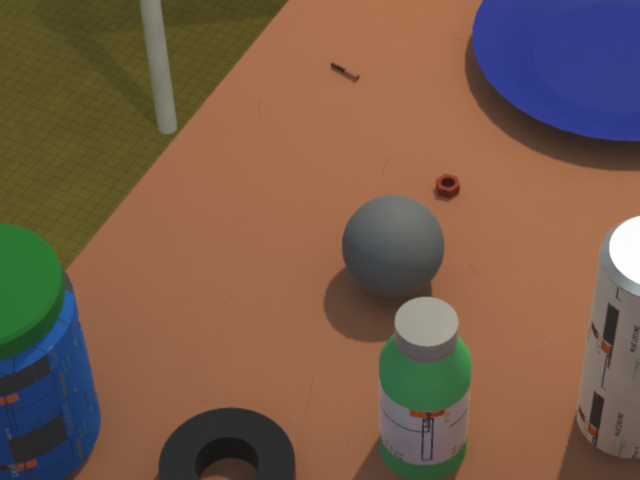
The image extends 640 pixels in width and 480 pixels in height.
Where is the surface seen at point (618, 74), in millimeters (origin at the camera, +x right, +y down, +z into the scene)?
(188, -104, 1008)

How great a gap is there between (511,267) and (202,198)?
0.188m

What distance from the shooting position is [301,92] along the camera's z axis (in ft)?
3.320

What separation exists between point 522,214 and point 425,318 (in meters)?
0.200

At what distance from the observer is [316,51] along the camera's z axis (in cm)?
103.8

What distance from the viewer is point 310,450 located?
2.721 ft

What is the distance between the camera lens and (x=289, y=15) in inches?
41.84

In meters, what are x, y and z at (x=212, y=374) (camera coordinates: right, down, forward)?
(-0.058, 0.073, 0.864)

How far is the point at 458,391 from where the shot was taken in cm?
76.7

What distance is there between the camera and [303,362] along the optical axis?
868mm

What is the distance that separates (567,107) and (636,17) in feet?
0.341

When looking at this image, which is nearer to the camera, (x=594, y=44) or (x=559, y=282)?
(x=559, y=282)

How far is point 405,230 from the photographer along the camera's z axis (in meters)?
0.858

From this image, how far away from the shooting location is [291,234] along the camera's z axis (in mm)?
931

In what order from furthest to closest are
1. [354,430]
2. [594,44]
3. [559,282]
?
[594,44], [559,282], [354,430]

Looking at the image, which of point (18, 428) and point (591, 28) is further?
point (591, 28)

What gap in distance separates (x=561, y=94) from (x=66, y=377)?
387mm

